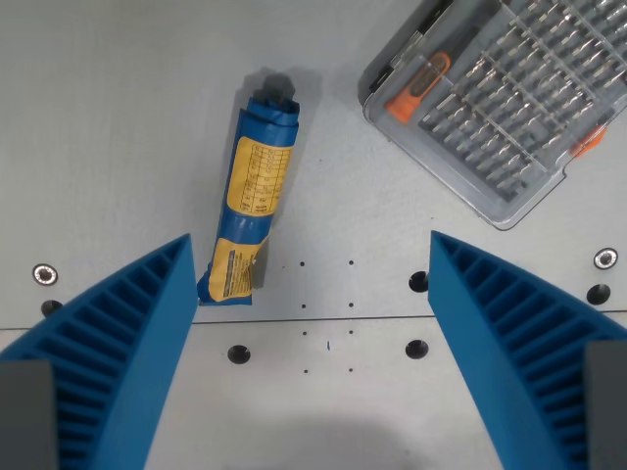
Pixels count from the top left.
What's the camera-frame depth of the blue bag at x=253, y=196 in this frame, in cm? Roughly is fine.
37 cm.
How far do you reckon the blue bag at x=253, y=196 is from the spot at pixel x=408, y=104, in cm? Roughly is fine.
11 cm.
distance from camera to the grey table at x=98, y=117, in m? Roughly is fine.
0.38 m.
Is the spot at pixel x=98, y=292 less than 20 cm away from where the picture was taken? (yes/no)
Yes.
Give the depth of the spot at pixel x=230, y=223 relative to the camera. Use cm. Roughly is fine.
38 cm.
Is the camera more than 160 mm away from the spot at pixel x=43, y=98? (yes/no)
Yes.
